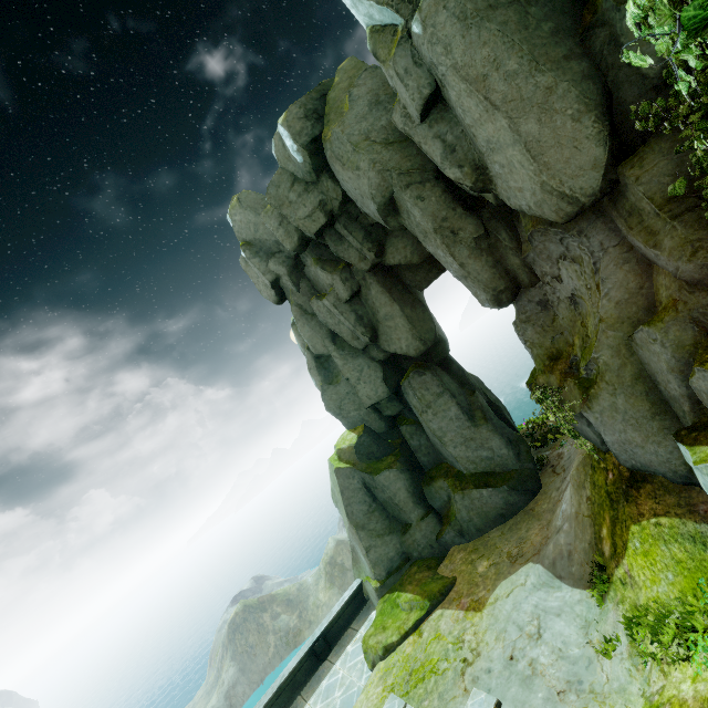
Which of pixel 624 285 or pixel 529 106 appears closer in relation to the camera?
pixel 529 106

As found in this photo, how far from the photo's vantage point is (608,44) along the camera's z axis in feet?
18.7

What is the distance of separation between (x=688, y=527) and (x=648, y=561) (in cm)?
109

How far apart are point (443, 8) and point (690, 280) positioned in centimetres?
622

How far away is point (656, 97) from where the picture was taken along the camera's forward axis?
566 cm

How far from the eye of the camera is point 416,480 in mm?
16516

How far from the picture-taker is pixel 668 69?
529 cm

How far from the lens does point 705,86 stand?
508cm

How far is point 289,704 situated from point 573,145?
2041cm

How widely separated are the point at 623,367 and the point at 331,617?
52.5 ft

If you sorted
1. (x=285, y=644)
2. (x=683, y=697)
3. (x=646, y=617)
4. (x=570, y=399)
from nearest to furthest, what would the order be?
(x=683, y=697) → (x=646, y=617) → (x=570, y=399) → (x=285, y=644)

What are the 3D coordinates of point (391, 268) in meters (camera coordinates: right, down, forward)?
(1.60, -3.70, 15.28)

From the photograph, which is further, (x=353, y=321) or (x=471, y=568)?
(x=353, y=321)

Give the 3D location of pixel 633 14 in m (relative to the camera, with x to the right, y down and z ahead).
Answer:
(2.26, -2.74, 2.86)

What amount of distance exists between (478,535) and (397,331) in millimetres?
8807

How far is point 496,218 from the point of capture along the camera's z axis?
9516mm

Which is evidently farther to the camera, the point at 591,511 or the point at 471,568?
the point at 471,568

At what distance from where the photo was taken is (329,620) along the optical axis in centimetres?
1600

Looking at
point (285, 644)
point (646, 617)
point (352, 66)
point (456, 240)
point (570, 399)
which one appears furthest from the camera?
point (285, 644)

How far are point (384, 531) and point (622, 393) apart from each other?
12113 millimetres

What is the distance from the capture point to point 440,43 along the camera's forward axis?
6.46 metres

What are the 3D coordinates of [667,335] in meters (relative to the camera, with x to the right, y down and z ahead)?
(5.24, -0.31, 5.92)

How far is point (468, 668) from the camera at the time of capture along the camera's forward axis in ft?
30.2
